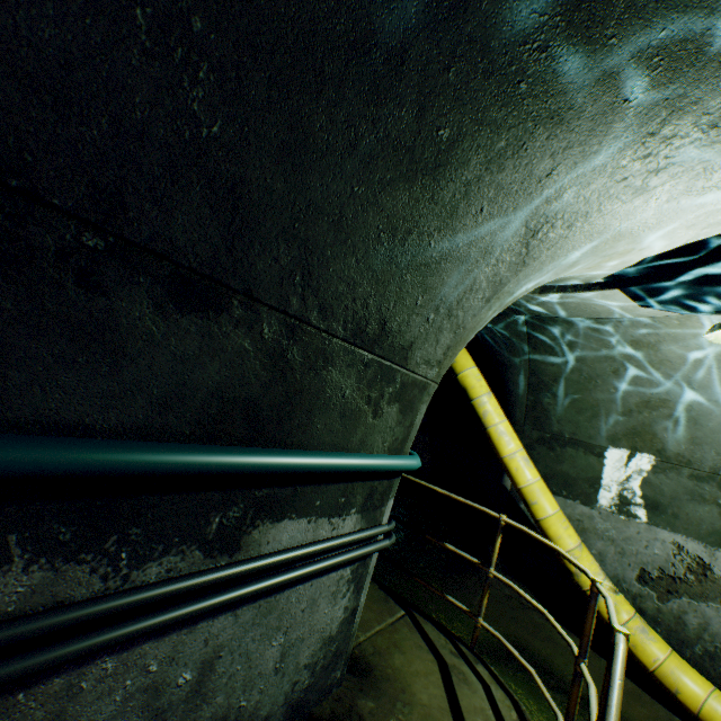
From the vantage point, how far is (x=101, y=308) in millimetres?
1018

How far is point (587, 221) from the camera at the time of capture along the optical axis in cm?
224

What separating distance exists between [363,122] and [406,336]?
45.6 inches

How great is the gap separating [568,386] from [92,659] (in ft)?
20.8

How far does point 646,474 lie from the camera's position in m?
5.25

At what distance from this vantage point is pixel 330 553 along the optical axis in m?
2.17

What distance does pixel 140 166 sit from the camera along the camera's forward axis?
3.12 feet

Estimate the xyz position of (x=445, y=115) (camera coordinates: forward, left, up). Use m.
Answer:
(1.36, -0.32, 0.93)

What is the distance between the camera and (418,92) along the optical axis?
1258mm

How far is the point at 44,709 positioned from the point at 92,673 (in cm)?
13

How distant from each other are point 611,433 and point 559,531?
1743 mm

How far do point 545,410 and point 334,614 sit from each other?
5.21 m

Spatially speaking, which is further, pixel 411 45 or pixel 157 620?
pixel 157 620

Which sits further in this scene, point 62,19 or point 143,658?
point 143,658

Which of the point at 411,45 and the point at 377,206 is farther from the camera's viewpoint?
the point at 377,206

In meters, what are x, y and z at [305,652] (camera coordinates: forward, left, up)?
(2.15, 0.33, -1.74)

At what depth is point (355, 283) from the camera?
1666mm

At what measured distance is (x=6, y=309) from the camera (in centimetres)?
87

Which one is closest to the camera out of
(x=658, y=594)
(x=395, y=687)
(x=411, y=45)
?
(x=411, y=45)

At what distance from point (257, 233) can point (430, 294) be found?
1127 millimetres

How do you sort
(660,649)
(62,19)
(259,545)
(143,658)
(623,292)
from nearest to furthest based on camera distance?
(62,19) < (143,658) < (259,545) < (623,292) < (660,649)

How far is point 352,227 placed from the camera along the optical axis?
1.48 m

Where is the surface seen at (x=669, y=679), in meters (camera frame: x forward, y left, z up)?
(4.18, -3.58, -3.70)
